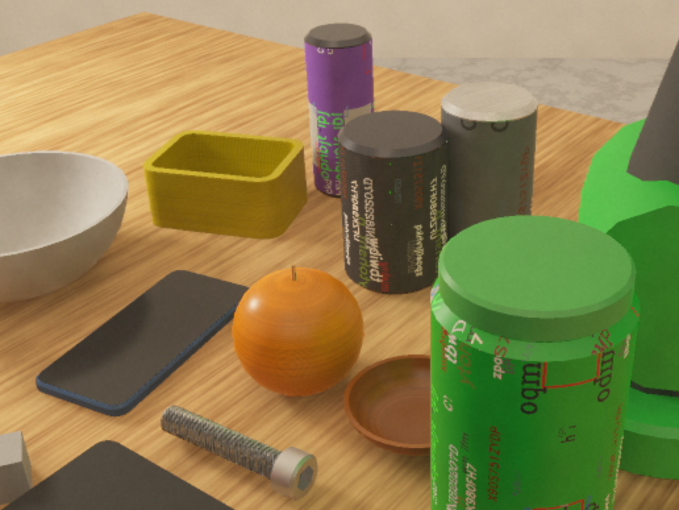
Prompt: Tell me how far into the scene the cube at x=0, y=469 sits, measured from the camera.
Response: 49 centimeters

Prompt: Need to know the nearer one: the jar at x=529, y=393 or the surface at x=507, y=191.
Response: the jar at x=529, y=393

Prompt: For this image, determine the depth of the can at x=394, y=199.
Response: 62 centimeters

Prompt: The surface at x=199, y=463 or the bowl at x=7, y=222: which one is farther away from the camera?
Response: the bowl at x=7, y=222

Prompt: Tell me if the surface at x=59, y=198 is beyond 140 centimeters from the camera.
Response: no

